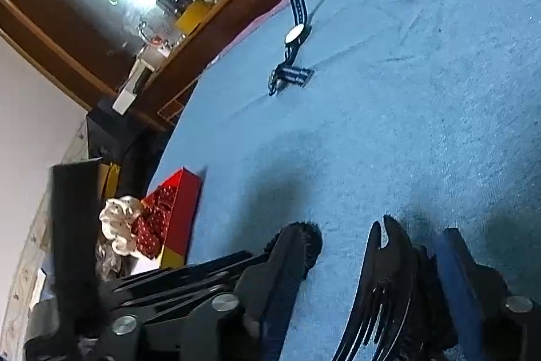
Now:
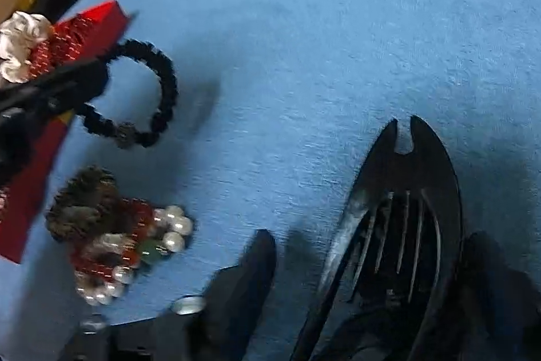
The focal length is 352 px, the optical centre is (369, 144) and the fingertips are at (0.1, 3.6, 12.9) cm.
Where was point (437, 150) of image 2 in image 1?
[401, 237]
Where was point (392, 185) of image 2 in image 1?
[378, 275]
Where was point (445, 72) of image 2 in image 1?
[430, 148]
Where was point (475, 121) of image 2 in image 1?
[458, 186]
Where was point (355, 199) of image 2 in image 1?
[358, 298]
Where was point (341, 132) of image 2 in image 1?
[363, 232]
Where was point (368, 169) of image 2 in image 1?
[365, 268]
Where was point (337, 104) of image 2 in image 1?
[358, 209]
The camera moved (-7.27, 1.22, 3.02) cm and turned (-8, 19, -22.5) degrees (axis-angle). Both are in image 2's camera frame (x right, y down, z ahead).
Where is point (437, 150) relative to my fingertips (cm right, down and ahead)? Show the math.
Match in image 1: (401, 237)
Lens distortion: small
With the camera's turn undone = (401, 237) rotated by (8, -19, 22.5) degrees = (257, 172)
Shift in x = 257 - 437 = -180 px
Pixels from centre = 257 - 369 = -112 px
Depth = (focal length * move right - pixels from centre * move ahead) / shift = (352 * (-7.27) - (-112) * 3.02) / (-180) = (-2559.04 - (-338.24)) / (-180) = -2220.8 / (-180) = 12.3 cm
Right of the camera = (x - centre x) * depth / focal length = (437 - 369) * 12.3 / 352 = 2.4 cm
Down from the camera = (y - centre y) * depth / focal length = (150 - 144) * 12.3 / 352 = 0.2 cm
From the fingertips = (right, down, depth) - fingertips = (2.4, 0.2, 12.3) - (0.1, 3.6, 12.9) = (2.3, -3.4, -0.6) cm
Between the fingers? no
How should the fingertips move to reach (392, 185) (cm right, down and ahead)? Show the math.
Match in image 1: (378, 275)
Lens distortion: small
With the camera's turn undone = (378, 275) rotated by (8, -19, 22.5) degrees = (219, 199)
Shift in x = 219 - 392 = -173 px
Pixels from centre = 219 - 369 = -150 px
Depth = (focal length * move right - pixels from centre * move ahead) / shift = (352 * (-7.27) - (-150) * 3.02) / (-173) = (-2559.04 - (-453)) / (-173) = -2106.04 / (-173) = 12.2 cm
Right of the camera = (x - centre x) * depth / focal length = (392 - 369) * 12.2 / 352 = 0.8 cm
Down from the camera = (y - centre y) * depth / focal length = (185 - 144) * 12.2 / 352 = 1.4 cm
From the fingertips = (right, down, depth) - fingertips = (0.8, 1.4, 12.2) - (0.1, 3.6, 12.9) = (0.7, -2.2, -0.7) cm
Between the fingers? no
